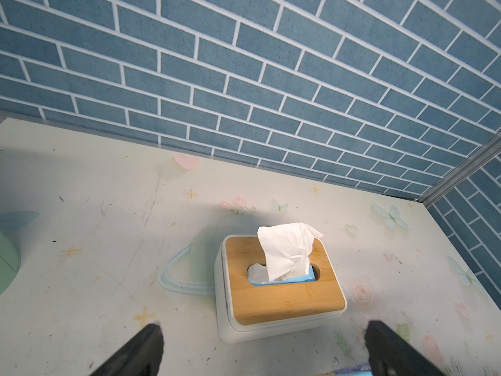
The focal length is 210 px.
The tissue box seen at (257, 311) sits 18.0 cm from the gripper's fingertips.
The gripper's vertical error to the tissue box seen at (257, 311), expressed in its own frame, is 13.9 cm down.
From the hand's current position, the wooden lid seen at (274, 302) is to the right.
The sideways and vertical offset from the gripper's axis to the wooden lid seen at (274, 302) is 1.3 cm right and 14.2 cm down.
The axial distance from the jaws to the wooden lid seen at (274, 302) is 13.0 cm.
